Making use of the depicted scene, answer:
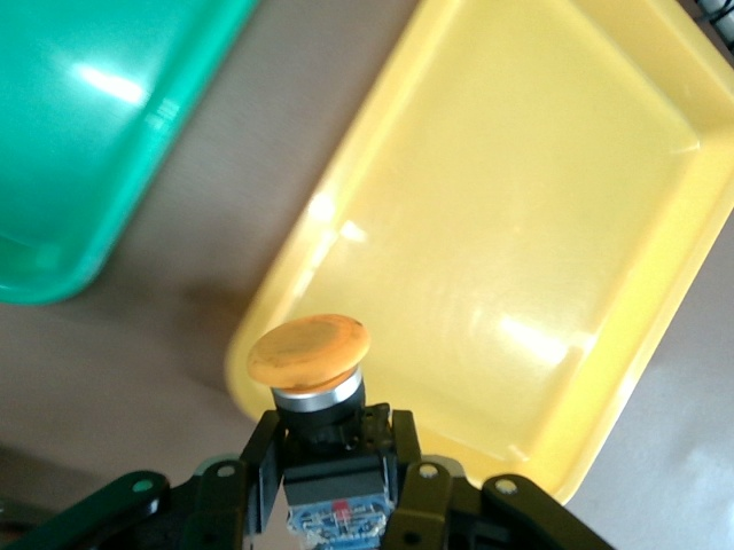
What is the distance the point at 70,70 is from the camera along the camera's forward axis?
19.9cm

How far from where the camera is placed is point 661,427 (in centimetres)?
37.9

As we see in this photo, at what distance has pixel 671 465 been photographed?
392 mm

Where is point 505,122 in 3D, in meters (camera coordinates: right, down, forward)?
(0.085, -0.098, 0.278)

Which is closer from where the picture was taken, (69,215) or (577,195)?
(69,215)

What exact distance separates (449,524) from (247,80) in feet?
0.710

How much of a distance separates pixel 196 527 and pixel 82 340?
170mm

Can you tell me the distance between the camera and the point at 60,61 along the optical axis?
198 millimetres

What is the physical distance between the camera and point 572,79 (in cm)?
29.0

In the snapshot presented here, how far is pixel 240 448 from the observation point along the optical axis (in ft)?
0.842

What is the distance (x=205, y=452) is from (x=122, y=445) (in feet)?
0.142

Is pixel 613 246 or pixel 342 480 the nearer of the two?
pixel 342 480

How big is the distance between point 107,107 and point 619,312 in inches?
13.77

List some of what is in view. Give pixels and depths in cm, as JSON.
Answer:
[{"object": "yellow button", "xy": [310, 353], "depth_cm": 13.8}]

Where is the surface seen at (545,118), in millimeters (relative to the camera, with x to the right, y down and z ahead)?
(114, -104, 288)

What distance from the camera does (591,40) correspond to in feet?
0.949

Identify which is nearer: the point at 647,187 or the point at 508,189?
the point at 508,189

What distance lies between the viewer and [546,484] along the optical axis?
1.041 ft
